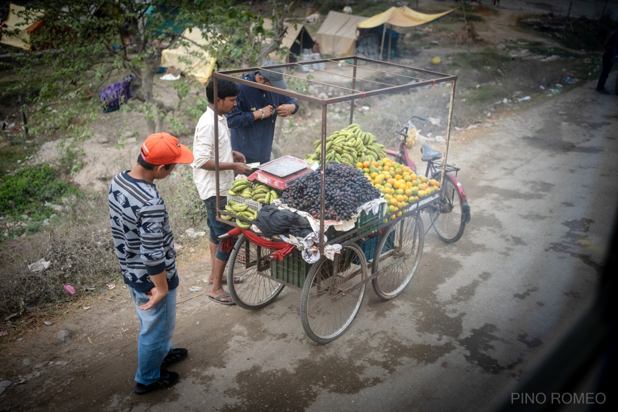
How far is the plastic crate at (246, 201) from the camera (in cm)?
402.7
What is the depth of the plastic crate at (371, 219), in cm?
410.9
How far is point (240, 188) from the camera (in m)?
4.172
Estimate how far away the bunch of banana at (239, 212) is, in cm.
402.0
